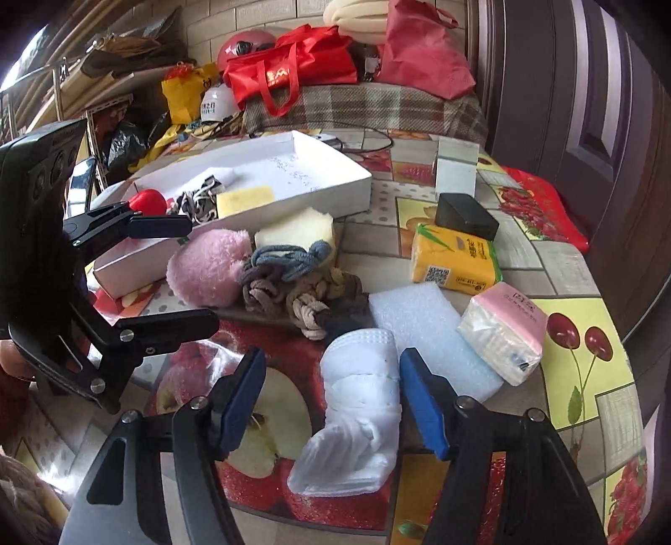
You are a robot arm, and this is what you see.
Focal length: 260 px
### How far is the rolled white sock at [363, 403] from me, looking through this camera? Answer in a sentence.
The rolled white sock at [363, 403] is at a depth of 4.0 inches.

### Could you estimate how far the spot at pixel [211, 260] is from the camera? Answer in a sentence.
Measured from the camera, the spot at pixel [211, 260] is 6.5 inches away.

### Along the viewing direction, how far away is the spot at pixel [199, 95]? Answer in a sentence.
The distance from the camera to the spot at pixel [199, 95] is 27.5 inches.

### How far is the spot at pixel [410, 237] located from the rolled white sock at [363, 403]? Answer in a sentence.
The actual distance between the spot at pixel [410, 237] and the rolled white sock at [363, 403] is close to 7.1 inches.

